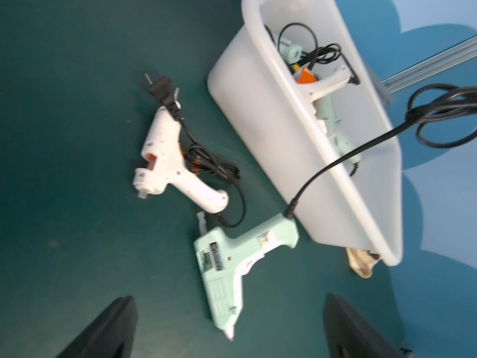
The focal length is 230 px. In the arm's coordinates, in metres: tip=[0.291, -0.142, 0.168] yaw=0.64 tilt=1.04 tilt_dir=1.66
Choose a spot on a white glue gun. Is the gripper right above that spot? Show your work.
White glue gun: at (166, 171)
Going straight down, the gripper lands at: (115, 279)
Offset right in the picture ~ 0.027 m
Offset up in the picture ~ 0.090 m
Picture right, in the arm's axes = (cos(yaw), sin(yaw)) = (cos(0.64), sin(0.64)) = (0.802, 0.597)
Picture up, in the arm's axes = (-sin(yaw), cos(yaw)) = (-0.597, 0.802)
Move = offset right * picture right + offset up * picture up = 0.027 * (0.802, 0.597) + 0.090 * (-0.597, 0.802) = (-0.032, 0.088) m
New position = tip + move = (0.291, -0.142) + (-0.032, 0.088) = (0.259, -0.054) m
Distance to move = sqrt((-0.032)**2 + 0.088**2) = 0.094 m
Lined up (within 0.02 m)? 0.094 >= 0.02, so no
